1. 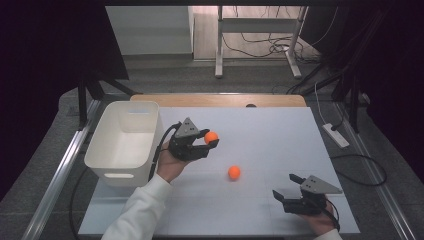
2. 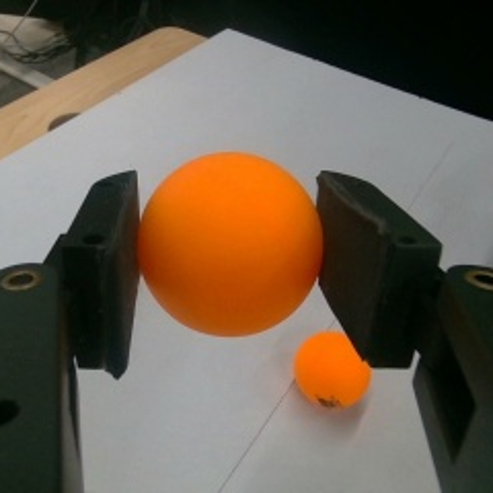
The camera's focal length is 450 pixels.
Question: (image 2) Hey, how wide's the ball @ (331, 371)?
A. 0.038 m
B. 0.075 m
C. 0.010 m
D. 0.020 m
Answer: A

